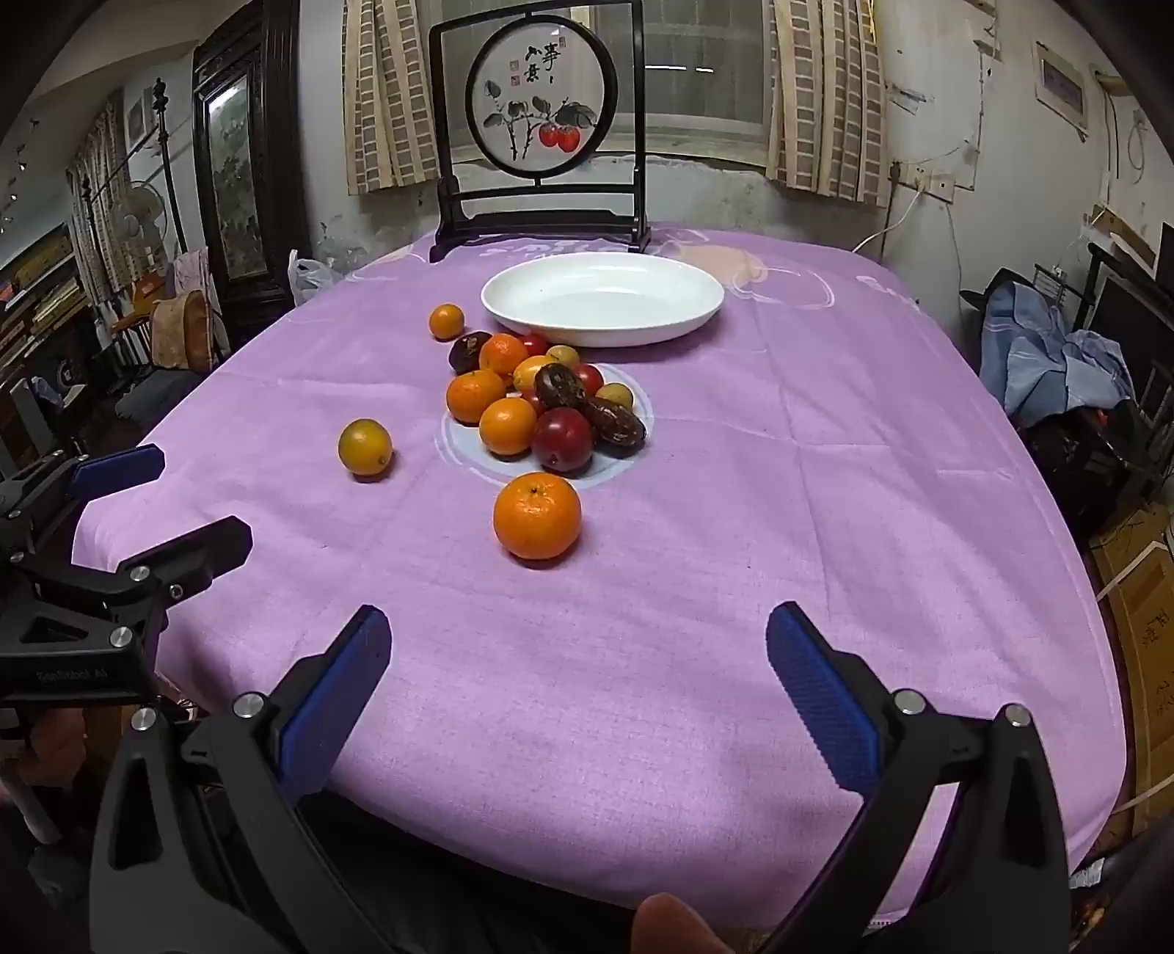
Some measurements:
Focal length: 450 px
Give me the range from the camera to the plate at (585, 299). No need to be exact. From the lens, the plate at (585, 299) is about 49 cm away.
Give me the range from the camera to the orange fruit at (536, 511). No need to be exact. From the lens, the orange fruit at (536, 511) is about 22 cm away.
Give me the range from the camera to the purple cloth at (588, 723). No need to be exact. From the lens, the purple cloth at (588, 723) is about 16 cm away.
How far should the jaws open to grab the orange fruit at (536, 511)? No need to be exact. The span of the orange fruit at (536, 511) from edge to edge is 4 cm.
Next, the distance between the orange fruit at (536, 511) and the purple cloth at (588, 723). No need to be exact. The orange fruit at (536, 511) and the purple cloth at (588, 723) are 10 cm apart.
